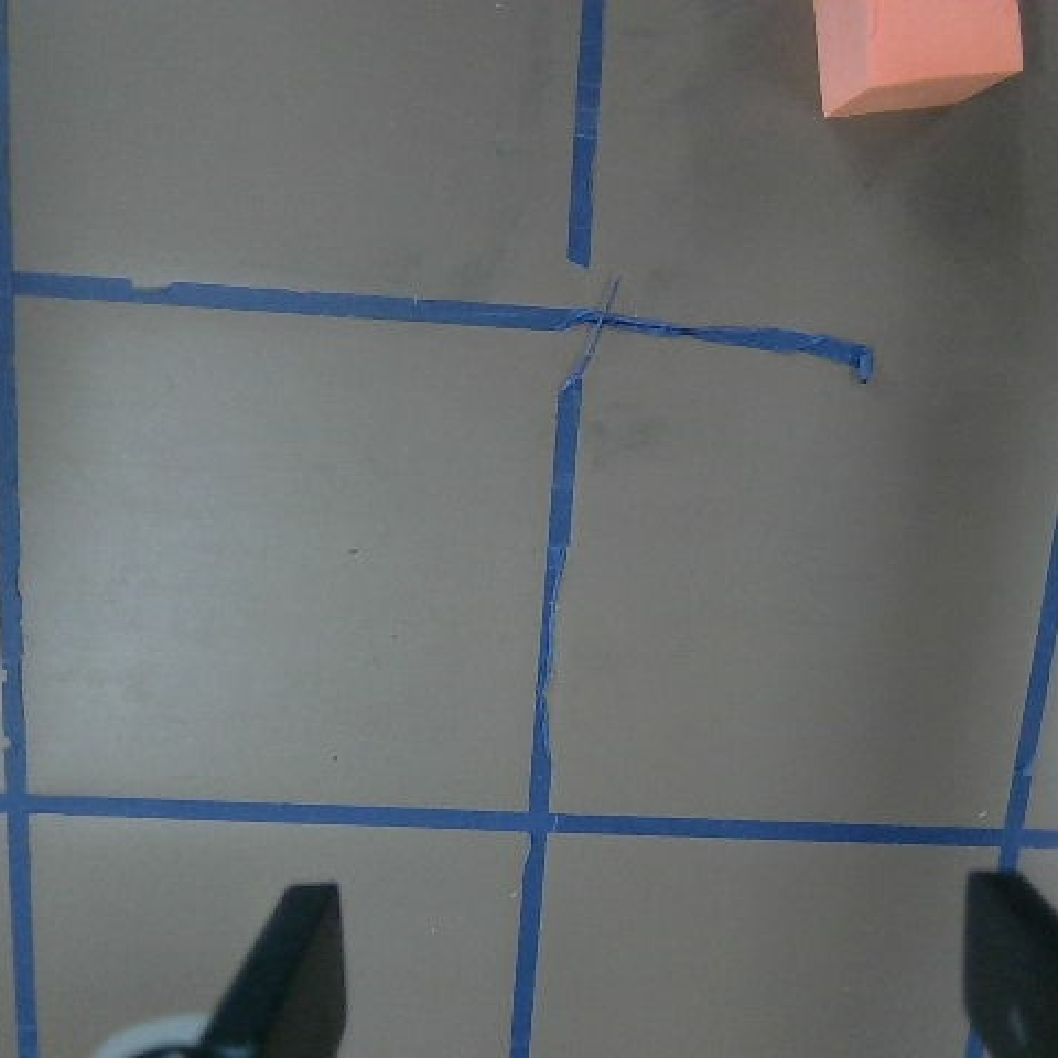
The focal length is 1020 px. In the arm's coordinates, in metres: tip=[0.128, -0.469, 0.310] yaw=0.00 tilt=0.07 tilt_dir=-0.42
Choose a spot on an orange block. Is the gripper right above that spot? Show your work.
Orange block: pixel (891, 54)
Going straight down, the gripper lands at: (558, 567)
Error right in the image: about 0.125 m
Error up in the image: about 0.203 m
Image right, in the arm's axes = (cos(yaw), sin(yaw)) = (cos(0.00), sin(0.00)) = (1.000, 0.000)
Image up, in the arm's axes = (-sin(yaw), cos(yaw)) = (0.000, 1.000)
Move = error right * image right + error up * image up = 0.125 * (1.000, 0.000) + 0.203 * (0.000, 1.000) = (0.125, 0.203) m
Target = tip + move = (0.128, -0.469) + (0.125, 0.203) = (0.253, -0.266) m
Distance to move = sqrt(0.125^2 + 0.203^2) = 0.238 m
Lined up (within 0.02 m)? 0.238 >= 0.02, so no
